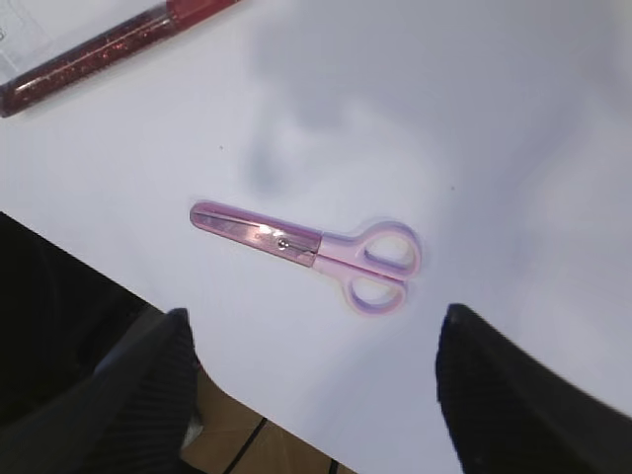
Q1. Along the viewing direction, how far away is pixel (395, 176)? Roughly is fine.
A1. From where the picture was taken, pixel (395, 176) is about 24 cm away.

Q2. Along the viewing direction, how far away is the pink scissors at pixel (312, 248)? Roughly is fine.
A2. From where the picture was taken, the pink scissors at pixel (312, 248) is about 25 cm away.

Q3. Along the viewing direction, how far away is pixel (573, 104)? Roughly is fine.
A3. From where the picture was taken, pixel (573, 104) is about 23 cm away.

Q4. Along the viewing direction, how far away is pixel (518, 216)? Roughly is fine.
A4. From where the picture was taken, pixel (518, 216) is about 25 cm away.

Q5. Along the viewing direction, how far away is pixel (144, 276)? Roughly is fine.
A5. From where the picture was taken, pixel (144, 276) is about 27 cm away.

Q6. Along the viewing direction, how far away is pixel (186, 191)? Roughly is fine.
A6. From where the picture was taken, pixel (186, 191) is about 25 cm away.

